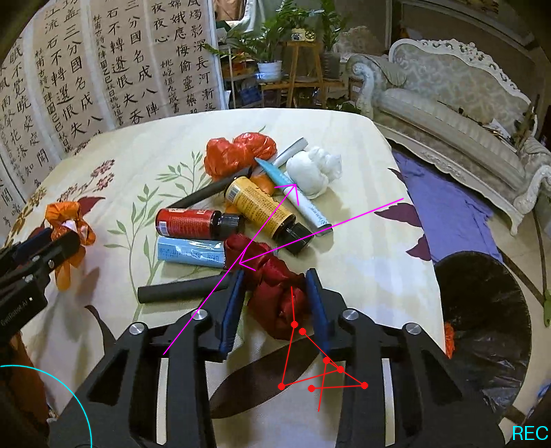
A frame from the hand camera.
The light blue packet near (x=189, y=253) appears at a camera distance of 14.0 cm.
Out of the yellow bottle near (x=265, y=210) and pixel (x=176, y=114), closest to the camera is the yellow bottle near (x=265, y=210).
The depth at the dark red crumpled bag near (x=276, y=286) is 10.2 cm.
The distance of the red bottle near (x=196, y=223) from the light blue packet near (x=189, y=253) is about 2.2 cm.
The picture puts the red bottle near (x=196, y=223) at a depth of 14.5 cm.
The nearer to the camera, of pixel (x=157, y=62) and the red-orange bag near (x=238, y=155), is the red-orange bag near (x=238, y=155).
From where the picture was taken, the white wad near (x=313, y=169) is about 16.1 cm away.
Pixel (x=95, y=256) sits 15.0 cm from the camera.
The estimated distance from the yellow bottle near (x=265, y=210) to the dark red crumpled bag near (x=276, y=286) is 5.7 cm.
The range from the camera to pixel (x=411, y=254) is 13.7 cm.
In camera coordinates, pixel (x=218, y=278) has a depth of 13.1 cm.
